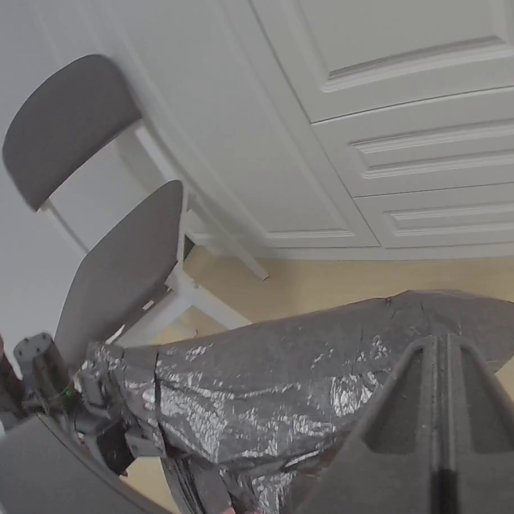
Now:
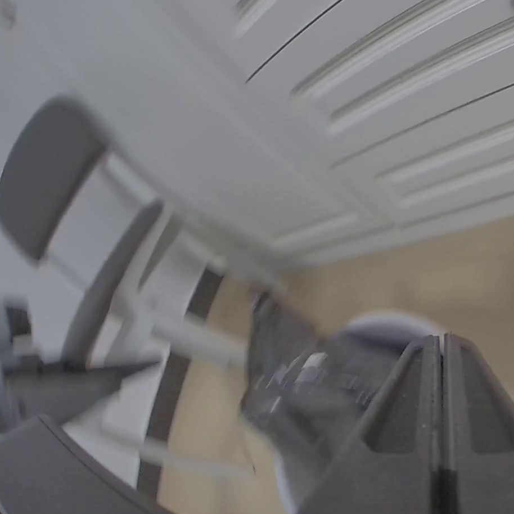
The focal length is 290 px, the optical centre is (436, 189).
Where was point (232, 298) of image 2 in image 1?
[200, 267]
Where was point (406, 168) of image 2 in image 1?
[409, 212]
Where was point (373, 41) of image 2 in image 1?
[423, 134]
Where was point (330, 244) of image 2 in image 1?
[319, 247]
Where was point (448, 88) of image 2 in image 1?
[460, 175]
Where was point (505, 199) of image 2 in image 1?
[472, 247]
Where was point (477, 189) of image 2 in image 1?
[455, 237]
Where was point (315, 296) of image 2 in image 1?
[294, 287]
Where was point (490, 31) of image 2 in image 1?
[501, 151]
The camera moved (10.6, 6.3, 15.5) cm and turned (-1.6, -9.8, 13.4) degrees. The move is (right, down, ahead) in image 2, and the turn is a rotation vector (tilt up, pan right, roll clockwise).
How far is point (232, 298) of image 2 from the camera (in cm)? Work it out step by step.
In image 1: (200, 267)
Lens distortion: too large to triangulate
Depth ≈ 91.3 cm
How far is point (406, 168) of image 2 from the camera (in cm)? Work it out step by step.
In image 1: (409, 212)
Lens distortion: small
With the camera's turn undone = (409, 212) rotated by (1.6, 9.8, -13.4) degrees = (463, 204)
Parallax in x = 463 - 406 = 57 px
Pixels from centre = 463 - 436 = 27 px
Depth = (focal length * move right - pixels from centre * move ahead) / parallax = (290 * 10.6 - 27 * 15.5) / 57 = (3074 - 418.5) / 57 = 2655.5 / 57 = 46.6 cm
